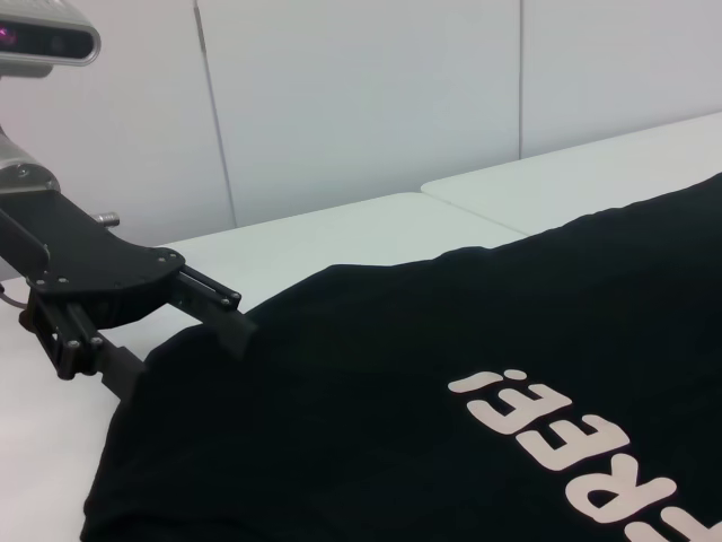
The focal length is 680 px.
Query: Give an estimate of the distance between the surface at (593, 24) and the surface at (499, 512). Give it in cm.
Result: Close to 77.4 centimetres.
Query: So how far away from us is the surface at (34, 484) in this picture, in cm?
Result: It's 37.1 centimetres away.
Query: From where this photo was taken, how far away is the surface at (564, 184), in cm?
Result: Looks like 78.4 centimetres.
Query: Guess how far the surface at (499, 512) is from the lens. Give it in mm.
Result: It's 312 millimetres away.
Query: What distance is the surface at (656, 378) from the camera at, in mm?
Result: Estimated at 401 millimetres.
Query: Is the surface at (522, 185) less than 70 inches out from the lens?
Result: yep
